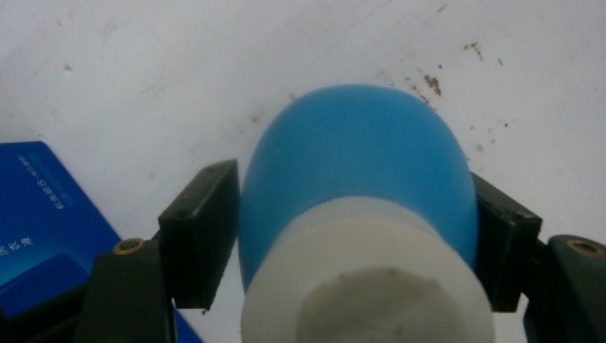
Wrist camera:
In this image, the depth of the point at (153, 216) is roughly 24.6 centimeters.
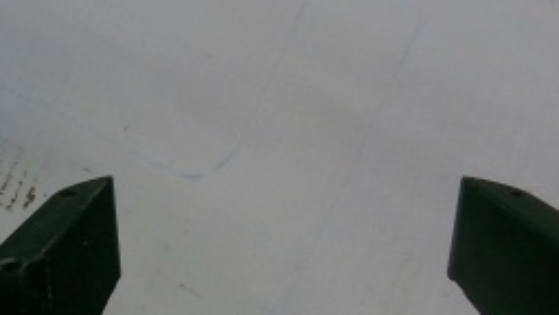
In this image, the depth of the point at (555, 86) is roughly 29.6 centimeters.
